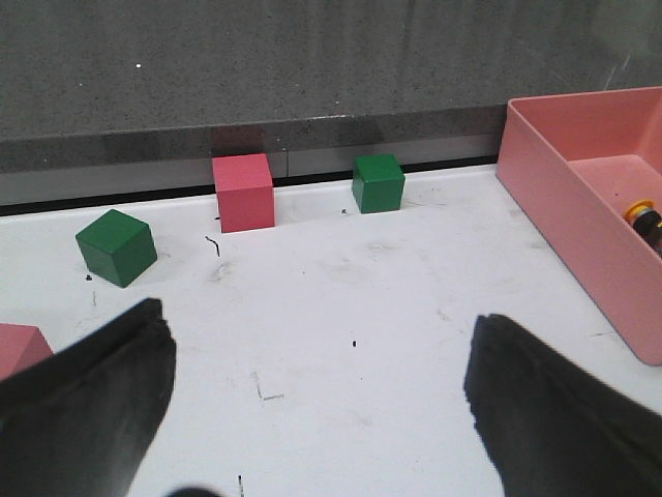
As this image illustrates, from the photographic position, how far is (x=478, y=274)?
1.744 feet

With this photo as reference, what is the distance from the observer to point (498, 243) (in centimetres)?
56.7

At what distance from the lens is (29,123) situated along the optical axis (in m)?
0.530

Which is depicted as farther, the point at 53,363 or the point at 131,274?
the point at 131,274

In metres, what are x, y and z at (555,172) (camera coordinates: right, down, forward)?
(0.234, -0.055, 0.533)

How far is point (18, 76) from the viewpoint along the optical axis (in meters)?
0.603

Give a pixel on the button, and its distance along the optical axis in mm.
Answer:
(643,211), 562 mm

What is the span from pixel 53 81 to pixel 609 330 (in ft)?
2.152

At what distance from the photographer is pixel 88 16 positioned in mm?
740

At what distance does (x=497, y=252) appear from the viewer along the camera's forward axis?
0.557 meters

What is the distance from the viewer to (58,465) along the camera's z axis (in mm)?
71

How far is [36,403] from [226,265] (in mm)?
464

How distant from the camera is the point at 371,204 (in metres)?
0.586

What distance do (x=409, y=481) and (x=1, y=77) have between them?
615mm

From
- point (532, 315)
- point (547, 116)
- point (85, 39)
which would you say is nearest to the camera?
point (532, 315)

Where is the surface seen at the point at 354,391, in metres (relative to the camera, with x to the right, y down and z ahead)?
(0.019, 0.139, 0.424)

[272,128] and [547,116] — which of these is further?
[547,116]

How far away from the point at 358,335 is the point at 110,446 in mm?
392
